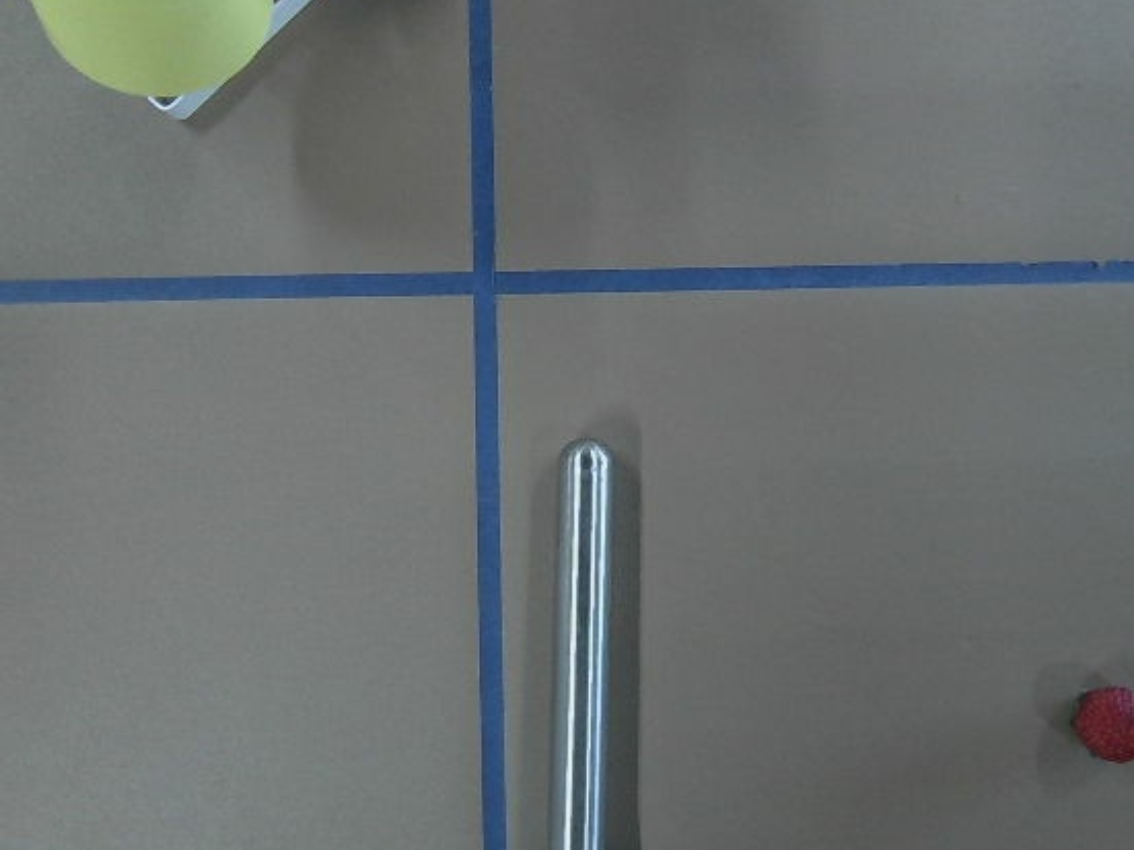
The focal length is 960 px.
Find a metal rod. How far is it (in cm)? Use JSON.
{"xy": [587, 464], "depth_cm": 39.3}
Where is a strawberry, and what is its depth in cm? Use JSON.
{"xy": [1114, 723], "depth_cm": 38.8}
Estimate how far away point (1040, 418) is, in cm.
41.4
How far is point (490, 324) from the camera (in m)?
0.41
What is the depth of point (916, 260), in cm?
41.3
